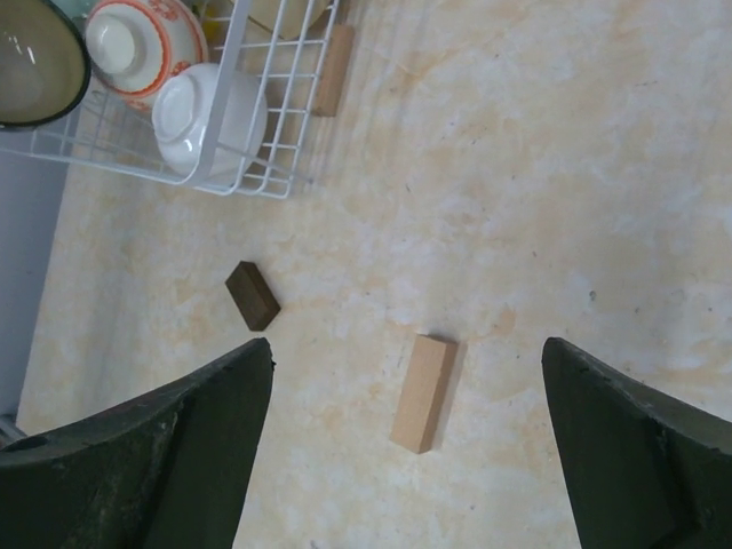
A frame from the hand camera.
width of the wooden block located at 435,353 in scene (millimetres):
28
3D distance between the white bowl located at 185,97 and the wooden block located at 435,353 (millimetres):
293
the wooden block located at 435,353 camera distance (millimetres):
325
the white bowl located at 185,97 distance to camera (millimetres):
402
